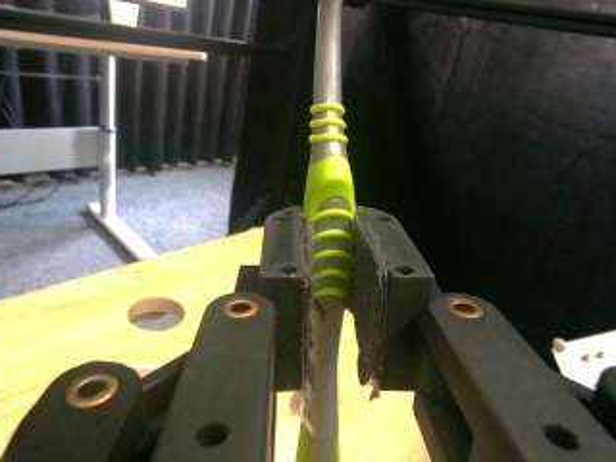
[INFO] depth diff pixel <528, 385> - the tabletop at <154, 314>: -314 millimeters.
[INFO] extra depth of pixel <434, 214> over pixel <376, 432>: 982 millimeters.
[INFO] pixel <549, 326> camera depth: 1115 millimeters.
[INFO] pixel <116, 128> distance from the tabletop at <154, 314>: 1917 millimeters.
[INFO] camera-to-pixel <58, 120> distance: 1720 millimeters.
